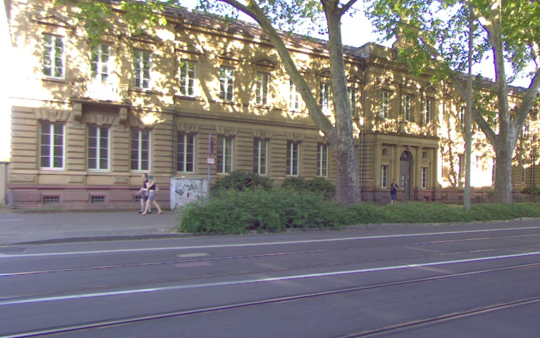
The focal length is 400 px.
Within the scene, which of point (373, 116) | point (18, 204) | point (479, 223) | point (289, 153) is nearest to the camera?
point (479, 223)

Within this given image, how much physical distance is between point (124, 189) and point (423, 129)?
23500mm

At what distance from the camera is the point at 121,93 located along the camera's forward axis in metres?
20.7

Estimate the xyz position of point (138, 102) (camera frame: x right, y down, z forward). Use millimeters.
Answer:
(-7146, -3432, 21834)

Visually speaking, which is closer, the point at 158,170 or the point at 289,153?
the point at 158,170

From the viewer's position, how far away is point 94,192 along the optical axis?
2075cm

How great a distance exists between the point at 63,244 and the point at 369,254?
22.8ft

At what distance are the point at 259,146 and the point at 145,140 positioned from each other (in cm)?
741

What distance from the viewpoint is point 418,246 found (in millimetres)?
9805

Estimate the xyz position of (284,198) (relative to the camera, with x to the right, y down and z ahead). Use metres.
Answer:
(0.50, 0.97, 13.88)

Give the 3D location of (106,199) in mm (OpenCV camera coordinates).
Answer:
(-8548, 1546, 20906)

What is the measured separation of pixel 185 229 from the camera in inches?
467

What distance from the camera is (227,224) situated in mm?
12456

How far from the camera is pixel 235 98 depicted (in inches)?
996

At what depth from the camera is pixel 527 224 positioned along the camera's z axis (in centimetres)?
1623

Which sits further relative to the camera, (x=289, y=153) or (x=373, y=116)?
(x=373, y=116)

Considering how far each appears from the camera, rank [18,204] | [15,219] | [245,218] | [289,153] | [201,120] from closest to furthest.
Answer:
[245,218], [15,219], [18,204], [201,120], [289,153]

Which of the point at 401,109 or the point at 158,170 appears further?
the point at 401,109

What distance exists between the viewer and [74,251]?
26.8 feet

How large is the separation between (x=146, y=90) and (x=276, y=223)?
1288 centimetres

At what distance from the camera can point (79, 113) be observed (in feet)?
66.6

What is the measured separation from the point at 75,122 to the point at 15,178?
3764 mm

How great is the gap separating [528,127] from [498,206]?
2732cm
